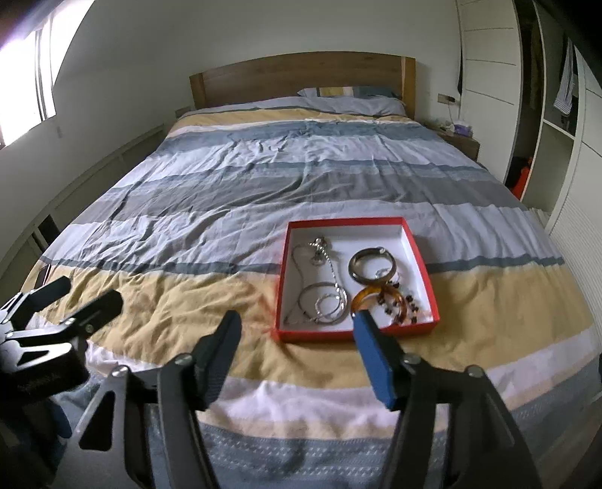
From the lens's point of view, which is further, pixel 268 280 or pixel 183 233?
pixel 183 233

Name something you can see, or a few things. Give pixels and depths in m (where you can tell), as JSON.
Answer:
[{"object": "wooden headboard", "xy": [301, 77], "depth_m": 1.405}, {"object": "red jewelry box", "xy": [410, 241], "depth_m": 0.344}, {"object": "amber bangle", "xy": [362, 297]}, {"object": "brown bangle", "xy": [372, 265]}, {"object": "silver chain", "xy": [330, 268]}]

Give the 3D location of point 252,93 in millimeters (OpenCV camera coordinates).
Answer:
(-365, -1286, 1514)

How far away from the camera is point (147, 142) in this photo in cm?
161.8

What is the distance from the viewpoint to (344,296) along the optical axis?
32.0 cm

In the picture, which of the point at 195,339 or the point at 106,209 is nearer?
the point at 195,339

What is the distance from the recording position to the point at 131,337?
0.892ft

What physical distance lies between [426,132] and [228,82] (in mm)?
1544

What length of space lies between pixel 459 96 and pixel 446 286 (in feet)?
6.89

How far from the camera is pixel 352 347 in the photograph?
0.841 ft

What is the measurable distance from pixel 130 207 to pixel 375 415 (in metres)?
0.81

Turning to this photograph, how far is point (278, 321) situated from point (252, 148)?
2.602 ft

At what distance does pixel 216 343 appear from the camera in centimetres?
8.4

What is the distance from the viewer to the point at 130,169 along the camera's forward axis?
1.48 m

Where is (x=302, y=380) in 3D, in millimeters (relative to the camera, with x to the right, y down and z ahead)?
(5, 144, 234)

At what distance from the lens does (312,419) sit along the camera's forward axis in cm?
19.5

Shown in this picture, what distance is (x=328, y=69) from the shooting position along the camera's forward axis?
1.34 m

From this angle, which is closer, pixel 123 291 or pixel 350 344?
pixel 350 344
